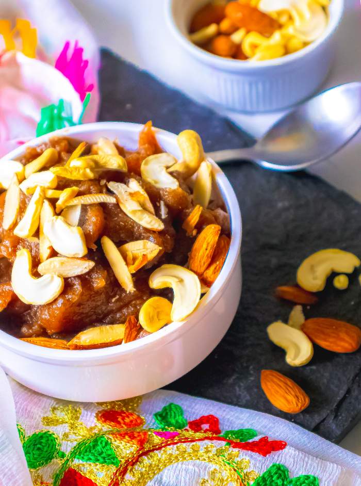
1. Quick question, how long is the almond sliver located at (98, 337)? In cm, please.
2.1 centimetres
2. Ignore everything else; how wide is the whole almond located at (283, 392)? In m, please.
0.012 metres
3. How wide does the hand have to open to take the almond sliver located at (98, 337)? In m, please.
0.007 metres
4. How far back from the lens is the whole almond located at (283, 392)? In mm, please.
399 millimetres
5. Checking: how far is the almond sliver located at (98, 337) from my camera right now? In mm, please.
363 millimetres
